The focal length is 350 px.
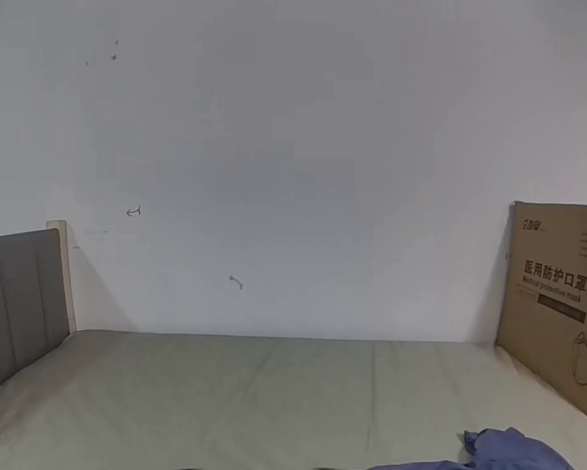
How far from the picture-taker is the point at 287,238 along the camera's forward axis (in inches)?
42.83

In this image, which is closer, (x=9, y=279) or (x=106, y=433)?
(x=106, y=433)

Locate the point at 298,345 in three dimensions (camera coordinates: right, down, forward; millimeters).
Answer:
(17, 324, 1002)

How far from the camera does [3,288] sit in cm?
69.3

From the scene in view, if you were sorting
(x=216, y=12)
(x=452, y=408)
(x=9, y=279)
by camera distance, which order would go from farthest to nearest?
(x=216, y=12)
(x=9, y=279)
(x=452, y=408)

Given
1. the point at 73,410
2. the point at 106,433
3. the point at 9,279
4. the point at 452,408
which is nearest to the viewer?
the point at 106,433

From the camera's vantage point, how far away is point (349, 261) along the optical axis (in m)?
1.098

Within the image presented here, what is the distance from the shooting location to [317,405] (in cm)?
64.9

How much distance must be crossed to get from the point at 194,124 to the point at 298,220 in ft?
1.455

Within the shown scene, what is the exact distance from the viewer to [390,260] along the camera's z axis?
1103 millimetres

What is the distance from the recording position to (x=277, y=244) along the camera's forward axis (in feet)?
3.569

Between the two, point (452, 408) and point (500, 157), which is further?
point (500, 157)

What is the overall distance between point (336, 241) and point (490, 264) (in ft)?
1.826

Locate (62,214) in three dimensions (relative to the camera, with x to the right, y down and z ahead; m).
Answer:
(-0.783, -0.109, 1.049)

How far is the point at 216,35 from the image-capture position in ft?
3.408

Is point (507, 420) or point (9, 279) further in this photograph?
point (9, 279)

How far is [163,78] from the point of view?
3.418ft

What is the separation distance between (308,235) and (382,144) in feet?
1.211

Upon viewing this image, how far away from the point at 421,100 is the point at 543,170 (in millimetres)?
523

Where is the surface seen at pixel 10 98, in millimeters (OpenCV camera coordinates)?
(-1031, -598, 1011)

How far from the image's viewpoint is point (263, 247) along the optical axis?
1.086 meters

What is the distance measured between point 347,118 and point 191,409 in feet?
3.014

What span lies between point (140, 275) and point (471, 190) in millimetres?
1122
